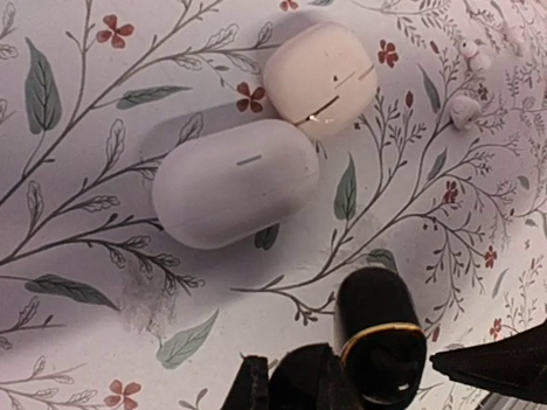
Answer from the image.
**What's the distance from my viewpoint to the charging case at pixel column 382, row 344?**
I'd say 89 mm.

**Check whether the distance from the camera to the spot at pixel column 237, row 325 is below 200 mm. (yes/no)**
Yes.

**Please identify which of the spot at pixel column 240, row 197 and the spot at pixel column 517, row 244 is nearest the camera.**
Pretty sure it's the spot at pixel column 240, row 197.

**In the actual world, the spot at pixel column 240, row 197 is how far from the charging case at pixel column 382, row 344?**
Roughly 70 mm.

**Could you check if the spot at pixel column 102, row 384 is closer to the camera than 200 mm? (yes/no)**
Yes.

